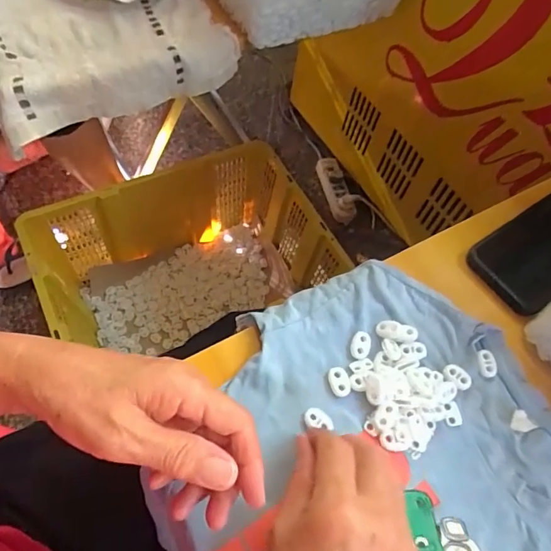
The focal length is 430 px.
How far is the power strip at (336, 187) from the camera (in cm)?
112.0
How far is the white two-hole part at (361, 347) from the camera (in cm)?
35.3
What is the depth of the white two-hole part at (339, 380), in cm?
33.8
